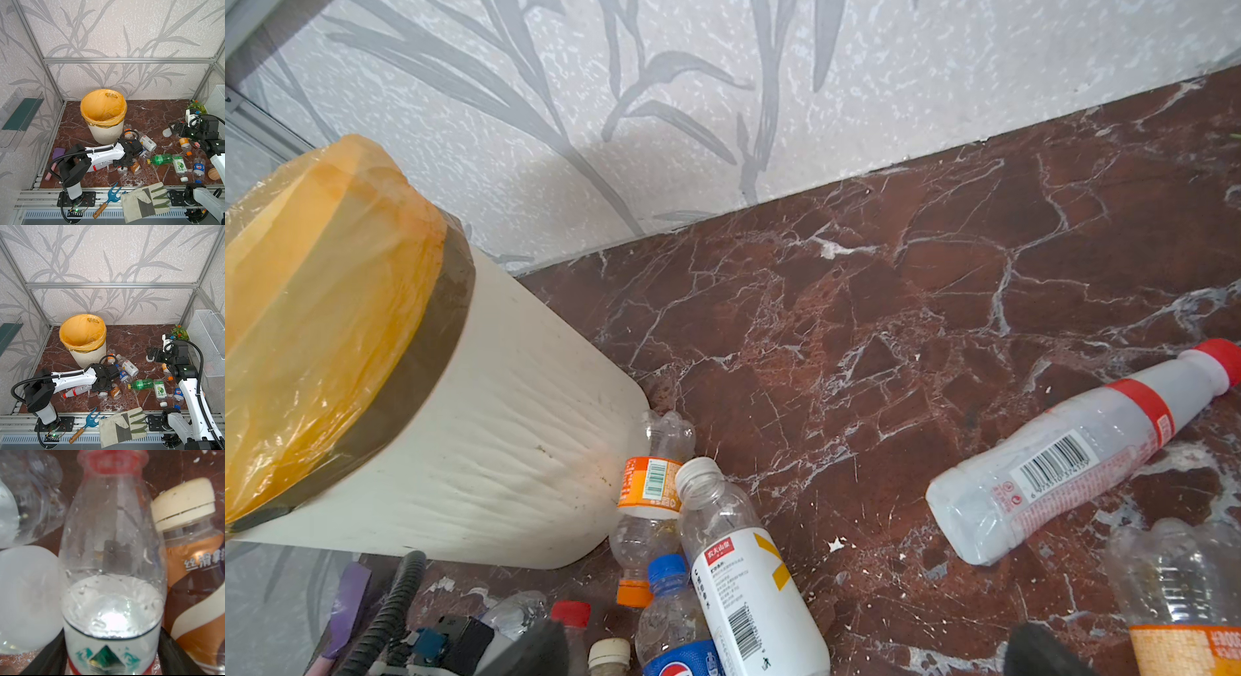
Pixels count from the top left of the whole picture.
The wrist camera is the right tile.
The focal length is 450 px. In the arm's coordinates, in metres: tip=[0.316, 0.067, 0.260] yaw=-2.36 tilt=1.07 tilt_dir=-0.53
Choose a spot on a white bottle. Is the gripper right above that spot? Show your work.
White bottle: at (1081, 446)
Where the gripper would land: (945, 665)
Offset right in the picture ≈ 0.103 m
Offset up in the picture ≈ 0.102 m
Picture right, in the arm's axes = (cos(yaw), sin(yaw)) = (cos(-2.36), sin(-2.36)) = (-0.710, -0.704)
Picture up, in the arm's axes = (-sin(yaw), cos(yaw)) = (0.704, -0.710)
Move = offset right · picture right + offset up · picture up = 0.103 · (-0.710, -0.704) + 0.102 · (0.704, -0.710) = (-0.001, -0.145) m
Target = tip + move = (0.316, 0.067) + (-0.001, -0.145) = (0.315, -0.078) m
Length of the move = √((-0.001)² + (-0.145)²) = 0.145 m
Lined up (within 0.02 m)? 0.145 ≥ 0.02, so no
